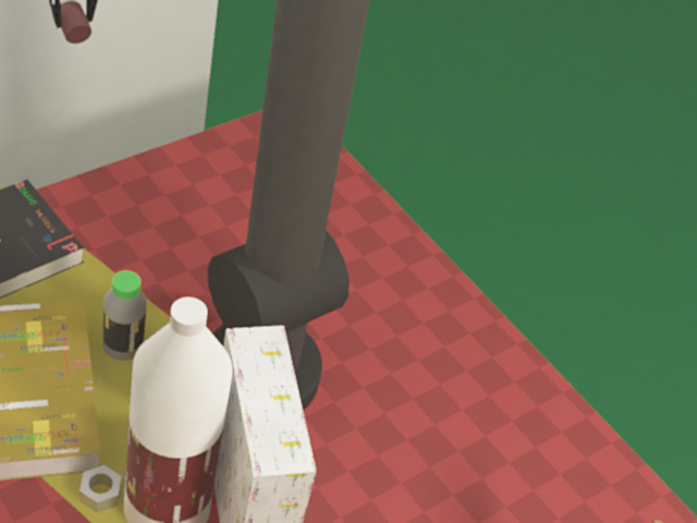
[INFO] shallower of the box at (263, 434) and the bottle at (124, 317): The box.
[INFO] point (96, 518) distance from lens: 126 cm.
[INFO] depth of point (16, 241): 146 cm.
[INFO] the cylinder at (74, 23) depth (from camera): 147 cm.
[INFO] viewer distance to point (10, 286): 143 cm.
[INFO] point (41, 240) depth value: 146 cm.
